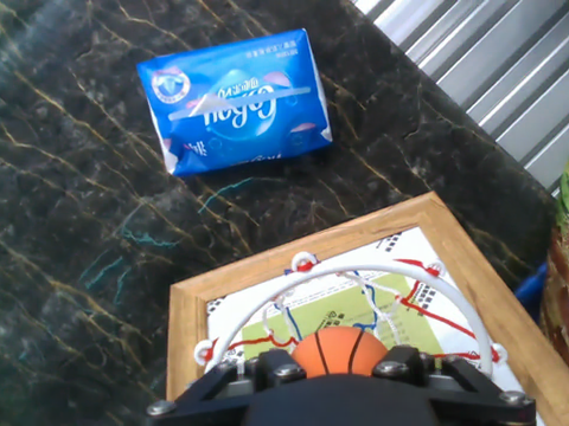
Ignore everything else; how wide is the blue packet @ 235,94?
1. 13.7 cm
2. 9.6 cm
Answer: 2
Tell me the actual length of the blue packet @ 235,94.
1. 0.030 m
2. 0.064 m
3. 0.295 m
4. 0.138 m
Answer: 4
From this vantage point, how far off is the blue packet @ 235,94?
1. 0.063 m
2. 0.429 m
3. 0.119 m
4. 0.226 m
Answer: 2
